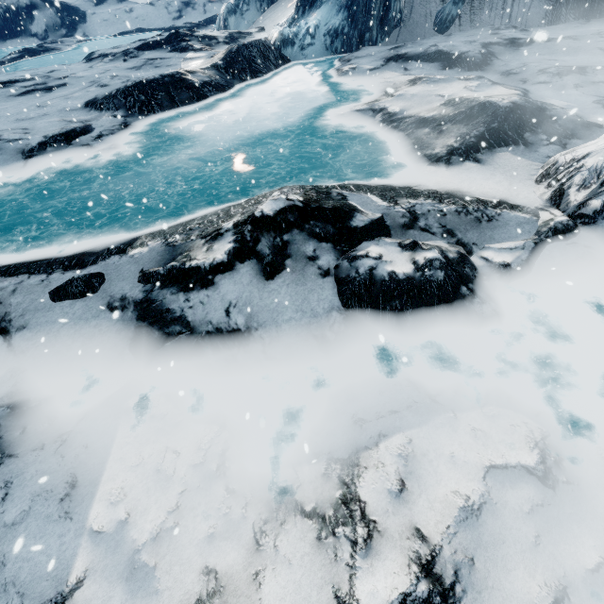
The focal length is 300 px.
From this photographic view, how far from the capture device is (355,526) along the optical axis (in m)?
2.58

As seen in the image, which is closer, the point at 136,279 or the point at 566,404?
the point at 566,404

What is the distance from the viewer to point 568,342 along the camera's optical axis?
4.09 meters

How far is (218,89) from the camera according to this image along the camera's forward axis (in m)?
14.0

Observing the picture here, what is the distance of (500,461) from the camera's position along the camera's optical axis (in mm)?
3006

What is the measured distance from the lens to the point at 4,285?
515cm

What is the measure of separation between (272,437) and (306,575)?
1.33 m

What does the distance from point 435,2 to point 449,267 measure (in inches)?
882

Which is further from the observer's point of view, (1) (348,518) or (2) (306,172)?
(2) (306,172)

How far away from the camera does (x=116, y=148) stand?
33.0ft

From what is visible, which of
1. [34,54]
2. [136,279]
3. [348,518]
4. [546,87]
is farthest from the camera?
[34,54]

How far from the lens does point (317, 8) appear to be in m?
18.8

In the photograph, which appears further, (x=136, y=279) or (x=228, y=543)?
(x=136, y=279)

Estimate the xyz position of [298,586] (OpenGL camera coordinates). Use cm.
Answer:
(-3, -226, -239)

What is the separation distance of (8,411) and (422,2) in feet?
86.4

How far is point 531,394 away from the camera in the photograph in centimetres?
362

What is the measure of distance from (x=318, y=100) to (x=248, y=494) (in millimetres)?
14413

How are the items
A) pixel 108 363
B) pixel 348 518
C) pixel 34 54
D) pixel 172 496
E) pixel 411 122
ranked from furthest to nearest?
pixel 34 54
pixel 411 122
pixel 108 363
pixel 172 496
pixel 348 518

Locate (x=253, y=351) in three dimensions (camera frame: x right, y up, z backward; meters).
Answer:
(-0.68, -0.69, -4.20)

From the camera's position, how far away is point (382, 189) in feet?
21.0

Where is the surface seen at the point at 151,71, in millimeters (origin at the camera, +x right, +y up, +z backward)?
(-9096, 13944, -18250)

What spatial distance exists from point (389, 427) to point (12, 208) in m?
10.8

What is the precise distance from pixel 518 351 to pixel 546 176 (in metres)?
4.37
